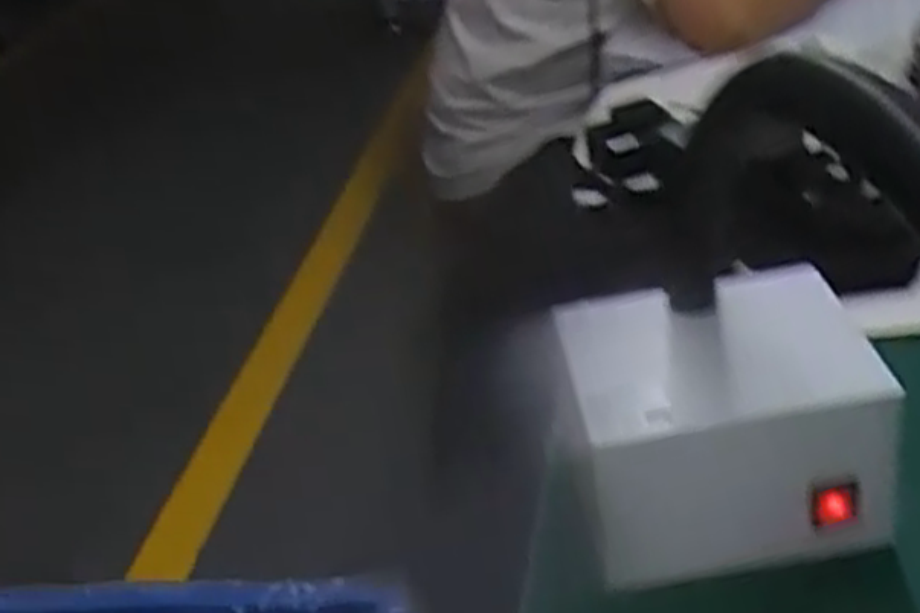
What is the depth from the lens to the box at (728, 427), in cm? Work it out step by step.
Edge pixels: (586, 447), (904, 393)
Physical span parallel to the image plane ≈ 17.8 cm
Span in the image = √((904 - 586)² + (447 - 393)²) = 323 px
Focal length ≈ 1140 px
Depth = focal length · physical span / span in the image = 1140 · 17.8 / 323 = 62.8 cm
